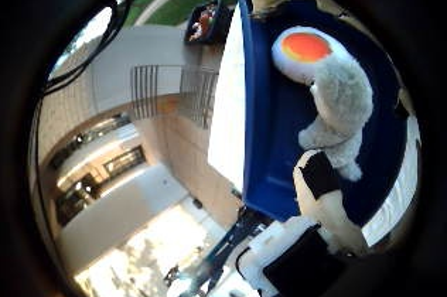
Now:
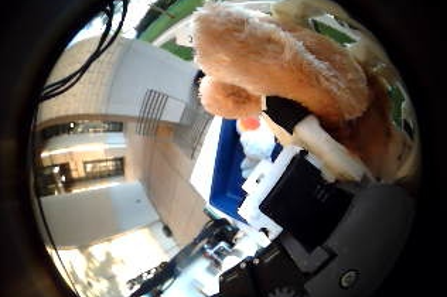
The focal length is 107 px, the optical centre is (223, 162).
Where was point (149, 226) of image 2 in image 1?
[180, 203]
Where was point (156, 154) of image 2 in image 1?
[168, 133]
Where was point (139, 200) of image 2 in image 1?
[165, 180]
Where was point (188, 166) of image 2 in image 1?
[203, 135]
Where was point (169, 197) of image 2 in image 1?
[192, 171]
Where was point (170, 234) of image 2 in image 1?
[201, 205]
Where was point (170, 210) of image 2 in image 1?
[196, 183]
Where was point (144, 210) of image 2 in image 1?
[173, 188]
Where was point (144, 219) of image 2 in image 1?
[175, 197]
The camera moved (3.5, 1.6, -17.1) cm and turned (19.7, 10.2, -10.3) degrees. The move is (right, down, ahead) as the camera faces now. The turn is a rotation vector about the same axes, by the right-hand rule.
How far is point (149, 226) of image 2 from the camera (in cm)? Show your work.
Same point in image 1: (180, 203)
Lens distortion: too large to triangulate
Depth ≈ 240.4 cm
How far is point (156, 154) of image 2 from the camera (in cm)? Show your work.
Same point in image 1: (168, 133)
Lens distortion: too large to triangulate
Depth ≈ 244.7 cm
